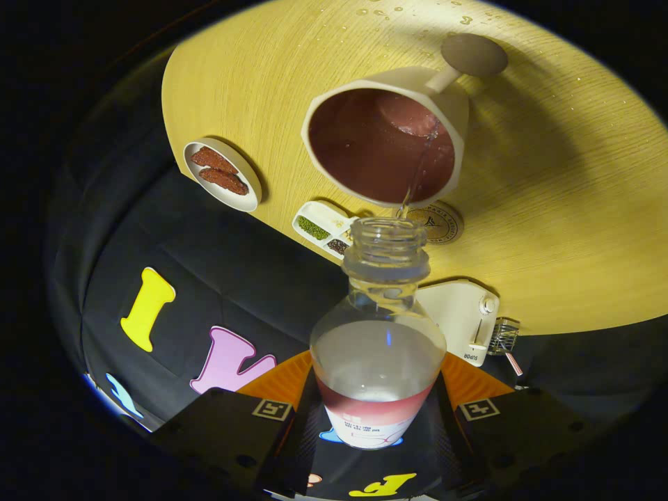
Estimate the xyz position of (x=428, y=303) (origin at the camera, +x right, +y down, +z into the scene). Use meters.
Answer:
(0.163, 0.106, 0.363)

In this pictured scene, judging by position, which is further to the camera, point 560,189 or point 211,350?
point 211,350

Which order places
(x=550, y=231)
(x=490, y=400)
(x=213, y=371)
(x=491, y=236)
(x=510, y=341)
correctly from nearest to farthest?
1. (x=490, y=400)
2. (x=550, y=231)
3. (x=491, y=236)
4. (x=510, y=341)
5. (x=213, y=371)

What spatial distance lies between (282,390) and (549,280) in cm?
38.6

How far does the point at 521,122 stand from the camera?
0.323ft

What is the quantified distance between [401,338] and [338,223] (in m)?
0.303

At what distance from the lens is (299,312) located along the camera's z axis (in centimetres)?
63.6

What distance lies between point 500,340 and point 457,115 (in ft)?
1.839

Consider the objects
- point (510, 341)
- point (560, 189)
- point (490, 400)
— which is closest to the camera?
point (490, 400)

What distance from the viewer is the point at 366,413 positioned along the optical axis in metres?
0.078

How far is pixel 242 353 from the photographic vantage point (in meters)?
0.575

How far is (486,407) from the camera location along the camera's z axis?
0.048m

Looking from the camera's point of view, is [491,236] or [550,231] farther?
[491,236]

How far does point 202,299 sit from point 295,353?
0.338 meters

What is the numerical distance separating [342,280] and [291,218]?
0.977 feet

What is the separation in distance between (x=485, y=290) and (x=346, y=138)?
34.9cm

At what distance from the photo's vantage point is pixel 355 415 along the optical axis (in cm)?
8.1

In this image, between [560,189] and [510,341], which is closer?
[560,189]

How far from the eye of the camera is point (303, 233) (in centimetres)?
44.8

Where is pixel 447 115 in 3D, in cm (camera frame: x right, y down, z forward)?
(4.1, -6.4, 6.7)

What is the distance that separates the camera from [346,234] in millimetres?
383

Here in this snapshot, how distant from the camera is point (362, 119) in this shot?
134 mm

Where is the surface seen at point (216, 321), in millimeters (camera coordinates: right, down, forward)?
(-365, 231, 590)
